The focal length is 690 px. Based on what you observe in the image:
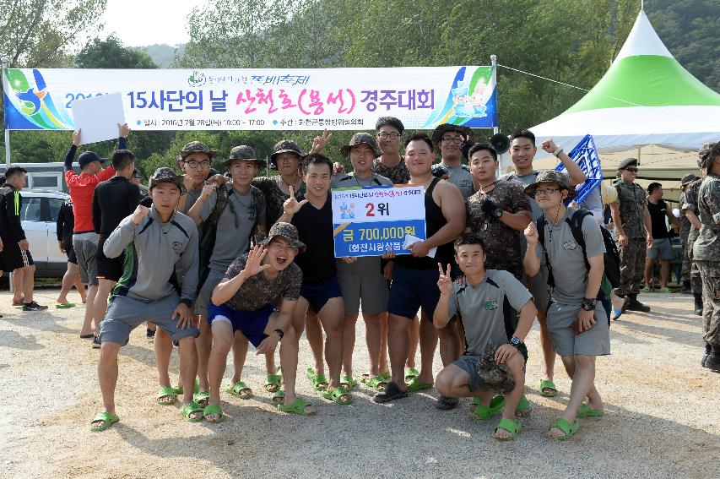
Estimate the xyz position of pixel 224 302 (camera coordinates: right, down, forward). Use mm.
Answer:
(-1029, 473, 5207)

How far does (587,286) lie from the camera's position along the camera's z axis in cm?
500

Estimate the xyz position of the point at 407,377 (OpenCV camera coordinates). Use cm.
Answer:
(44, 128, 639)

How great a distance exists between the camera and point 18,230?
10.4 meters

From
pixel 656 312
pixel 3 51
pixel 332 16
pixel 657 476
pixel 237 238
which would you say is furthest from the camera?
pixel 332 16

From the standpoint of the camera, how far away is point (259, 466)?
435cm

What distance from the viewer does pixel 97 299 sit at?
7.73m

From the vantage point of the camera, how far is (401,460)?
14.6ft

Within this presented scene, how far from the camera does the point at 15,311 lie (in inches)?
417

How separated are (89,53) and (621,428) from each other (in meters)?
42.8

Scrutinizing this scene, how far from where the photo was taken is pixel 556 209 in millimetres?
5066

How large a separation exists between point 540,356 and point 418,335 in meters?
1.37

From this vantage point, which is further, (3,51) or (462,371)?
(3,51)

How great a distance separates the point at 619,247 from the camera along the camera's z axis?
10.2m

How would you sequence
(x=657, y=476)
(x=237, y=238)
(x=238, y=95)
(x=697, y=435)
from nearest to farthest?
1. (x=657, y=476)
2. (x=697, y=435)
3. (x=237, y=238)
4. (x=238, y=95)

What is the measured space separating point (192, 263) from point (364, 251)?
1384mm

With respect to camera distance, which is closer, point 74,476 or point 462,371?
point 74,476

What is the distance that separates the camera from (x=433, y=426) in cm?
511

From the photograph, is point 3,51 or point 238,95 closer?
point 238,95

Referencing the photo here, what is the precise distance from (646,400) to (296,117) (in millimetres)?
8354

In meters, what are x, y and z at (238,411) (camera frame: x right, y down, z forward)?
(-0.97, 1.38, 5.50)

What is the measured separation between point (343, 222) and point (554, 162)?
11.4m

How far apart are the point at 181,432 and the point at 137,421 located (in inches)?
18.4
